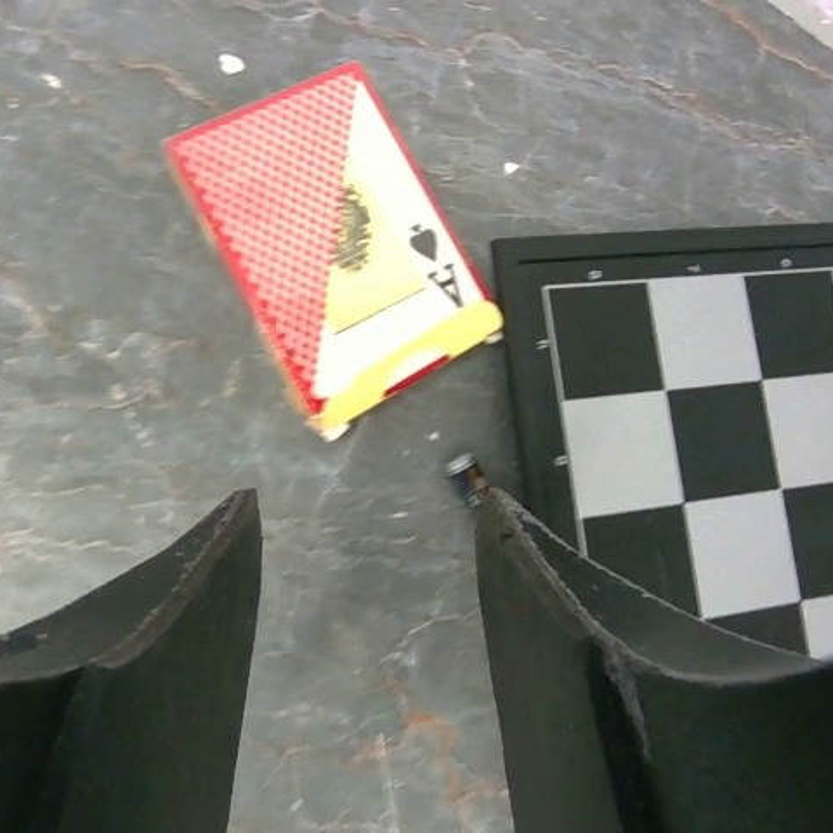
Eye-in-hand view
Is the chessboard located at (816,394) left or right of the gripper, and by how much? 147 millimetres right
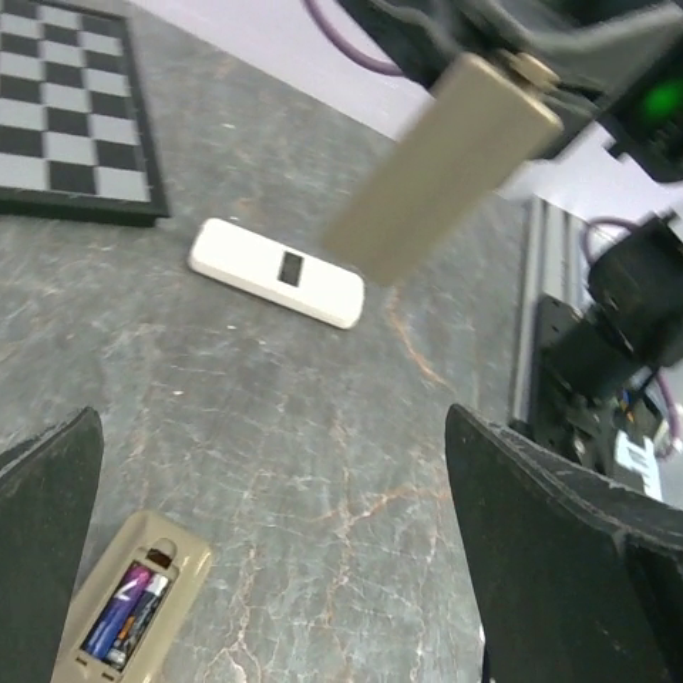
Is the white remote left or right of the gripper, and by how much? 28 millimetres left
